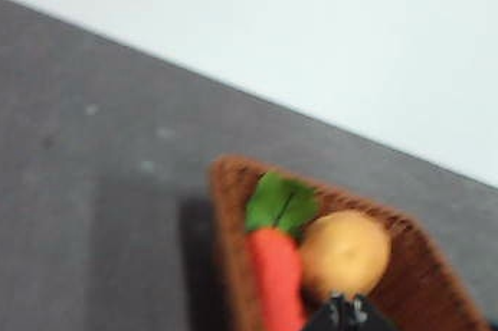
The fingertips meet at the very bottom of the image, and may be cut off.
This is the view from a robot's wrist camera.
Prompt: What forward advance puts the fingertips level with the brown wicker basket at (436, 298) in metres?
Response: About 0.308 m.

Prompt: L/R offset to the brown wicker basket at (436, 298) from the tips in metres?
Response: 0.066 m right.

